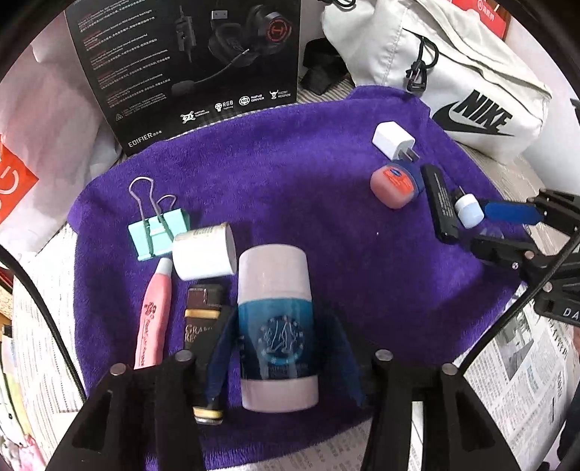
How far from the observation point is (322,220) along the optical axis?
15.6 centimetres

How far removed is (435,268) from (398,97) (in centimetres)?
18.2

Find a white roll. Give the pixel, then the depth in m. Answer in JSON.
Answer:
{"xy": [205, 255], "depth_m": 0.114}

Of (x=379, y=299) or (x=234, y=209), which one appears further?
(x=234, y=209)

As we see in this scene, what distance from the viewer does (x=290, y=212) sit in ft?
0.521

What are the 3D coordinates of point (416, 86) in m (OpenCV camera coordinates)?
(0.129, -0.155, 0.173)

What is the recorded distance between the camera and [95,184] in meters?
0.133

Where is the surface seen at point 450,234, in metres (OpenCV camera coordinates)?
(0.121, -0.003, 0.142)

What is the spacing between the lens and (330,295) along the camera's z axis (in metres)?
0.130

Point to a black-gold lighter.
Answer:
(203,329)

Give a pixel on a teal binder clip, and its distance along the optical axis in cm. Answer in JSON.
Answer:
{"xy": [156, 232], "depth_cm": 13.2}

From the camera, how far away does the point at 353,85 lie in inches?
11.38

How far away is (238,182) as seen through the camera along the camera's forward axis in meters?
0.171

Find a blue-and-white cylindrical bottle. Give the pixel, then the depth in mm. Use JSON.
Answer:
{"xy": [276, 329], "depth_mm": 88}

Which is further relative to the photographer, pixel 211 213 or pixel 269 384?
pixel 211 213

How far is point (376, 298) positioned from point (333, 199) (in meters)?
0.076

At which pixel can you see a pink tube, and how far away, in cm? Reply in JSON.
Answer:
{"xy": [152, 311], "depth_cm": 10.9}

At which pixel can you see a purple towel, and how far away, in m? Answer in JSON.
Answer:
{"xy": [306, 172], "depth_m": 0.178}

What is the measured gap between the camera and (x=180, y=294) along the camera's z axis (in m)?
0.128

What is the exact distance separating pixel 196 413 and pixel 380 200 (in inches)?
7.25

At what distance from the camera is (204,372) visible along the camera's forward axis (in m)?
0.062

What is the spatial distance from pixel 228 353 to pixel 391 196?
143 millimetres

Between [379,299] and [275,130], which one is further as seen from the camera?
[275,130]
